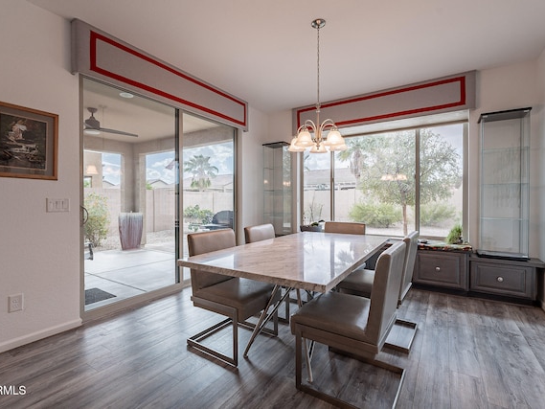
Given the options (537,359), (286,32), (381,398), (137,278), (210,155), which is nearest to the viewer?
(381,398)

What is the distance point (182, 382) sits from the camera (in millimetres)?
1786

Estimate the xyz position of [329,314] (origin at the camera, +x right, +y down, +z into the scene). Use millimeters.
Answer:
(330, 648, 1685)

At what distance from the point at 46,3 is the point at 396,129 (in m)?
4.35

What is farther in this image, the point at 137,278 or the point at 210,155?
the point at 210,155

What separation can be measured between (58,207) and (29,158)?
45 cm

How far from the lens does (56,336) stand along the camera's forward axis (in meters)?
2.34

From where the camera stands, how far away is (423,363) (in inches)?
80.7

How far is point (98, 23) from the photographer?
2479 mm

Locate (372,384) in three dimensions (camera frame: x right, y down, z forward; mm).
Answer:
(621, 1128, 1802)

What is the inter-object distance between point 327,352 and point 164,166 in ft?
8.83

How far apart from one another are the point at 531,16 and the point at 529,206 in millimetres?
1916

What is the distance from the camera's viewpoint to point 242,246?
245 cm

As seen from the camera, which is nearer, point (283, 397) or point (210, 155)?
point (283, 397)

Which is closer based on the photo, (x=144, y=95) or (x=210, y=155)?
(x=144, y=95)

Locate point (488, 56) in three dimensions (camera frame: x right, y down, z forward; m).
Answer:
(2.37, -1.63, 3.21)

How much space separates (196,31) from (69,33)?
1.11 meters

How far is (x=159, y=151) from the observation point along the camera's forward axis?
3.41m

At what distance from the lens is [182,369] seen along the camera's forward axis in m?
1.93

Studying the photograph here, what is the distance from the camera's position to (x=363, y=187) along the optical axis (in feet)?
15.4

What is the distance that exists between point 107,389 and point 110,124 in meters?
2.41

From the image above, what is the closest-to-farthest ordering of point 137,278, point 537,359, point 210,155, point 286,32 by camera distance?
point 537,359 < point 286,32 < point 137,278 < point 210,155

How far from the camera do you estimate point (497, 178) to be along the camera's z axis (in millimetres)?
3410
